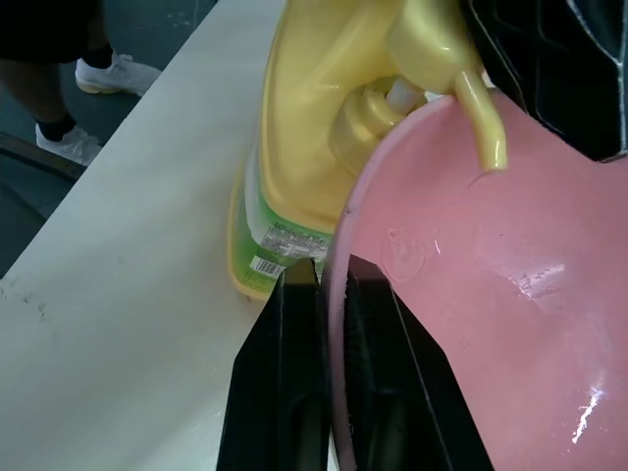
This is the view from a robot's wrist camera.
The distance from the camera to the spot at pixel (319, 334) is 64 millimeters.
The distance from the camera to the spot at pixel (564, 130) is 75 millimeters.
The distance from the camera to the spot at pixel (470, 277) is 134 millimeters.
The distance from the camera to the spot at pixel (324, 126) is 138 millimeters.
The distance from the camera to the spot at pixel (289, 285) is 71 millimeters.
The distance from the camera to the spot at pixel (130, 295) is 245 millimeters.
